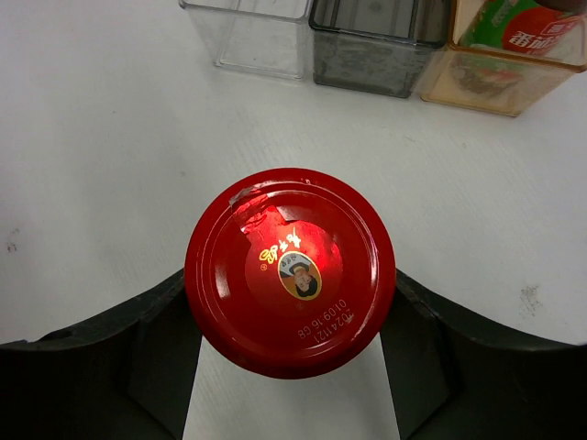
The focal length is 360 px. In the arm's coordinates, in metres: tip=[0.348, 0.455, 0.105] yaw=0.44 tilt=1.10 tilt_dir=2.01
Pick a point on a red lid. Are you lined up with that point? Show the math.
Red lid: pixel (291, 269)
Going straight down, the gripper lands at: (290, 269)
Gap right in the image: about 0.001 m
Gap up in the image: about -0.005 m
Image right, in the arm's axes = (cos(yaw), sin(yaw)) = (cos(0.44), sin(0.44)) = (0.905, 0.426)
Image up, in the arm's axes = (-sin(yaw), cos(yaw)) = (-0.426, 0.905)
Move = gap right * image right + gap up * image up = 0.001 * (0.905, 0.426) + (-0.005) * (-0.426, 0.905) = (0.003, -0.004) m
Target = tip + move = (0.348, 0.455) + (0.003, -0.004) = (0.351, 0.451) m
Length of the move = sqrt(0.003^2 + (-0.004)^2) = 0.005 m
Lined up (within 0.02 m)? 0.005 < 0.02, so yes
